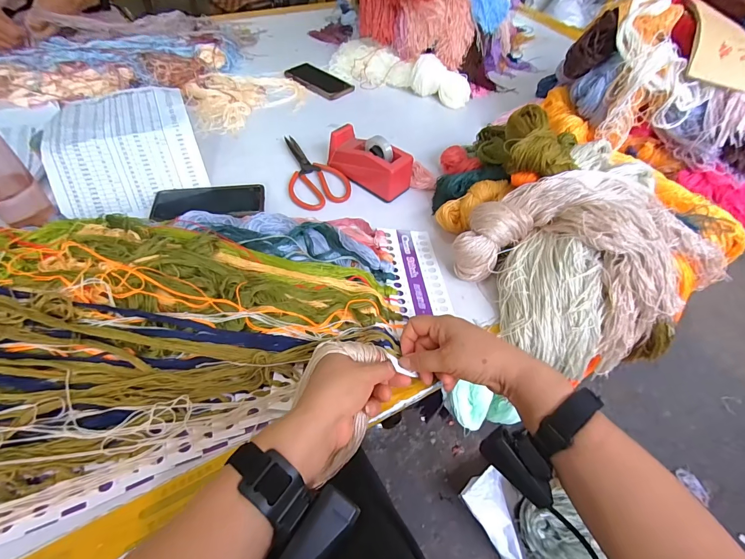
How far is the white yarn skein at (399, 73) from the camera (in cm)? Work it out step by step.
Edge pixels: (330, 58), (471, 91)
Real size parallel to the image plane ≈ 33.6 cm
Size in the image = √((471 − 330)² + (91 − 58)²) = 145 px
Focal length ≈ 370 px
Distance from the camera = focal length × real size ÷ size in the image = 370 × 33.6 ÷ 145 = 85.7 cm
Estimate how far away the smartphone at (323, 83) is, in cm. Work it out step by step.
Edge pixels: (291, 67), (345, 94)
Real size parallel to the image plane ≈ 14.0 cm
Size in the image = √((345 − 291)² + (94 − 67)²) = 60 px
Distance from the camera = focal length × real size ÷ size in the image = 370 × 14.0 ÷ 60 = 86.3 cm
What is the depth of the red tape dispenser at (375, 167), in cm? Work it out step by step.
Edge pixels: (329, 144), (410, 184)
Real size parallel to the image plane ≈ 15.4 cm
Size in the image = √((410 − 329)² + (184 − 144)²) = 90 px
Distance from the camera = focal length × real size ÷ size in the image = 370 × 15.4 ÷ 90 = 63.3 cm
